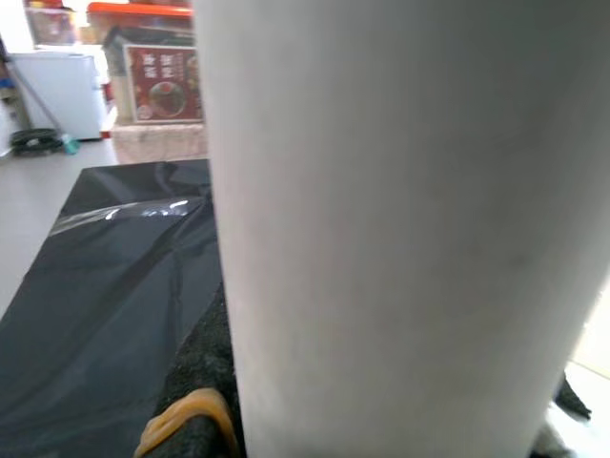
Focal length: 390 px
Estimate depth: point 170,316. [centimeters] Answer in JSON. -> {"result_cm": 36.2}
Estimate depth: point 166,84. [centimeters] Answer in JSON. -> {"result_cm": 101.4}
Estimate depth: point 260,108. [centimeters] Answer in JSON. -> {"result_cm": 5.0}
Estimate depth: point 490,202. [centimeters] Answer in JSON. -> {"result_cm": 4.5}
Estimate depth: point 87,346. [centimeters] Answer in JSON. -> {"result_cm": 32.6}
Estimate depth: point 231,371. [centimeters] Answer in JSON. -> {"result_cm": 7.0}
